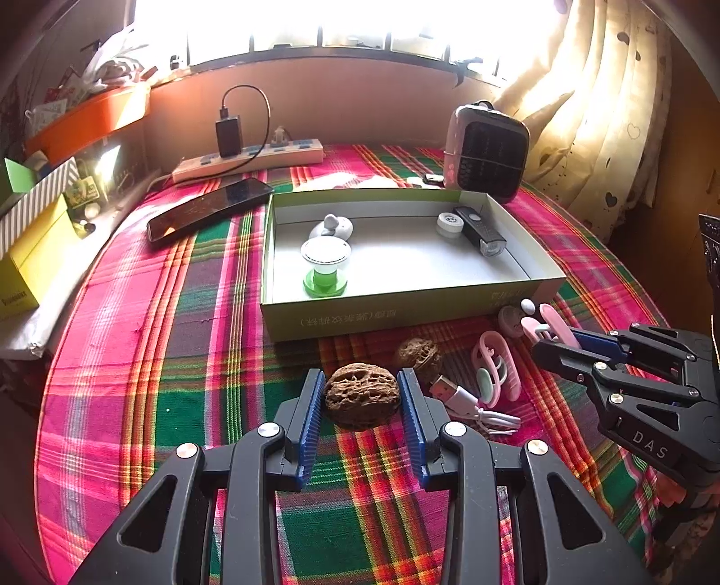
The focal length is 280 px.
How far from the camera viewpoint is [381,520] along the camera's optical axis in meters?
0.107

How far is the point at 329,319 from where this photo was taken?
0.541ft

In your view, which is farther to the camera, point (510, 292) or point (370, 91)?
point (370, 91)

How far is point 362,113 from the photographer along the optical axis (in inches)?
19.08

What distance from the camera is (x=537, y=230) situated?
31.9cm

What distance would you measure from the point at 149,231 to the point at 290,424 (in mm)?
296

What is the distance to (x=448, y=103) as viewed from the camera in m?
0.480

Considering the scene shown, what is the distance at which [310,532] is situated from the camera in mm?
101

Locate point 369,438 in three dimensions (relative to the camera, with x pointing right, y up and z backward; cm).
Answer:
(0.5, -7.2, -13.8)

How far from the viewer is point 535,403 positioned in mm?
152

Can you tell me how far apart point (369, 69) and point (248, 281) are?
0.517 m

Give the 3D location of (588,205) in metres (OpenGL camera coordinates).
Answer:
(0.718, 0.316, -0.606)

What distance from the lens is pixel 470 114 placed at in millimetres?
265

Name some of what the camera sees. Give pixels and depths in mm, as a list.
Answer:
- white spoon-shaped holder (331, 226): 226 mm
- shallow green cardboard box (383, 315): 172 mm
- dark phone (209, 209): 271 mm
- green-based white cup (324, 266): 179 mm
- small heater (488, 150): 289 mm
- power strip (283, 157): 381 mm

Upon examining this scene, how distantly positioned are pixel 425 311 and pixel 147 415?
7.71 inches

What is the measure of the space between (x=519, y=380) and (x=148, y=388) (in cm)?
24.0

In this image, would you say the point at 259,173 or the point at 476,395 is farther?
the point at 259,173

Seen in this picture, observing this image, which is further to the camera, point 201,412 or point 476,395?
point 476,395
